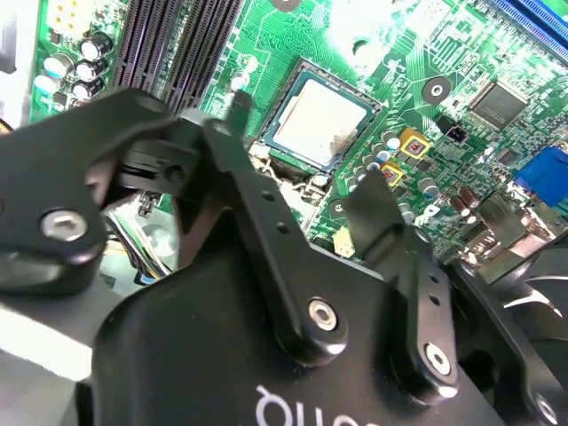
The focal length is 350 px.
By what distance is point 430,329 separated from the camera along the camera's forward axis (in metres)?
0.079

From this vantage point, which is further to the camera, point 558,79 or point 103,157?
point 558,79

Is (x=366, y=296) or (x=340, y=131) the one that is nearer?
(x=366, y=296)

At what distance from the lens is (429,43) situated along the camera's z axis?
0.140 m

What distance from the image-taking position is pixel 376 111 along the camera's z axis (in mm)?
156

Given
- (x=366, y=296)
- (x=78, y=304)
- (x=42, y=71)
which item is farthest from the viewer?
(x=42, y=71)

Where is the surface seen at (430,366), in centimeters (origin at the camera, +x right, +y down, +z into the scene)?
(3.0, 3.1, 7.0)

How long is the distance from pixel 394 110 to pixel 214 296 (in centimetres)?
12.7

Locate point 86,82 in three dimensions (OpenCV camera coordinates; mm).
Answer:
(-79, -52, 140)

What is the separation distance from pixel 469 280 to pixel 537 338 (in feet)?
0.155

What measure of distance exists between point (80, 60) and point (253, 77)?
67 mm

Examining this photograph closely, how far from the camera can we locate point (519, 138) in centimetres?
16.6

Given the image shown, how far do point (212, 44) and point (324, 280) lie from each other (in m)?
0.106

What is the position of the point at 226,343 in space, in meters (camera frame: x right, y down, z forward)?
(-0.010, 0.023, 0.060)

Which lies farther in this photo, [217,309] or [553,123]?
[553,123]

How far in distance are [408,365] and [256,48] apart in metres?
0.126

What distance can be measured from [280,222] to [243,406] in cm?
4.2

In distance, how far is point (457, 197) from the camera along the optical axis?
0.186 metres

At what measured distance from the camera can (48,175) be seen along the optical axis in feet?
0.219

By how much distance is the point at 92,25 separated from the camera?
0.136 meters

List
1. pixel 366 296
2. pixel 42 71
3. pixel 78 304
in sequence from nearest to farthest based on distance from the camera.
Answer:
pixel 78 304, pixel 366 296, pixel 42 71

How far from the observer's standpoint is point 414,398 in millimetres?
70

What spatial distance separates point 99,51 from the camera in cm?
13.2
